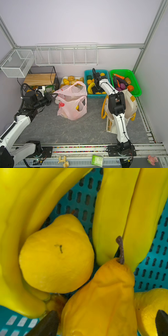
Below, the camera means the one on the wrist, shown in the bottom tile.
the yellow-orange pear at [100, 308] distance from lens	8.4 cm
range to the surface at [69, 234]	8.9 cm
lens-to-surface at [3, 333] distance	12.5 cm
the yellow-orange pear at [100, 308] to the surface at [69, 234] dist	5.5 cm
distance between the surface at [60, 265] and the surface at [3, 333]	9.2 cm
depth reading for the surface at [47, 188]	7.9 cm
the surface at [60, 265] z-depth	8.6 cm
